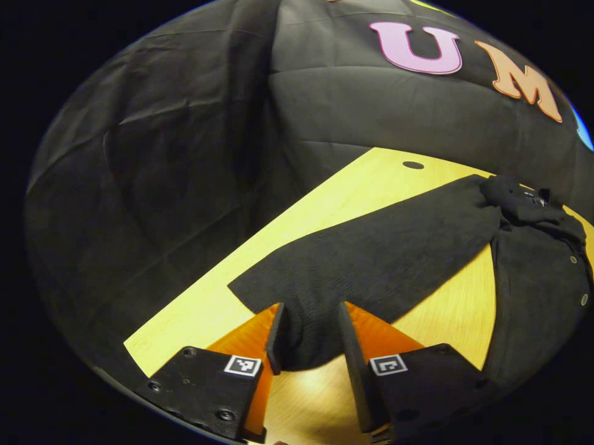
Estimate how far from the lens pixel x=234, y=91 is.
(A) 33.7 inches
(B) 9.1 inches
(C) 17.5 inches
(C)

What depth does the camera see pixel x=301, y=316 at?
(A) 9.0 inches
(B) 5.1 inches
(B)

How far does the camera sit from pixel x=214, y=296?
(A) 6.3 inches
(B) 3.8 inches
(A)

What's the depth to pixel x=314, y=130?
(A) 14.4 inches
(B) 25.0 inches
(B)

